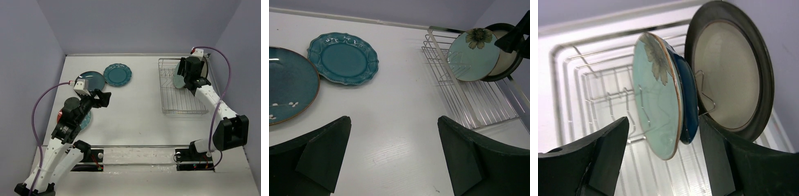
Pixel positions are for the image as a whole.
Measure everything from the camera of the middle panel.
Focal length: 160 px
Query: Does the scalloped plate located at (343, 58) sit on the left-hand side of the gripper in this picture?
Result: yes
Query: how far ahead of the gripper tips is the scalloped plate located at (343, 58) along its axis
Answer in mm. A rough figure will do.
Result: Still 327mm.
